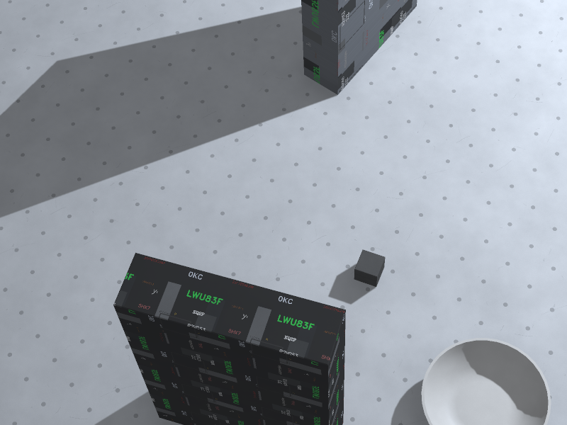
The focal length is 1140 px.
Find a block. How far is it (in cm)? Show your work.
Pixel: (369, 268)
Edges: (364, 282), (374, 254)
Span in pixels = sqrt((374 - 364)**2 + (282 - 254)**2) = 30 px
True span ~ 3.7 cm
Distance = focal length * true span / span in pixels = 1140 * 3.7 / 30 = 140.6 cm
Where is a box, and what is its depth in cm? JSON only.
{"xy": [232, 348], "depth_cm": 103.0}
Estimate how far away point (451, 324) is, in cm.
134.0
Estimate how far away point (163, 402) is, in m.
1.242
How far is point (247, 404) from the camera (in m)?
1.156
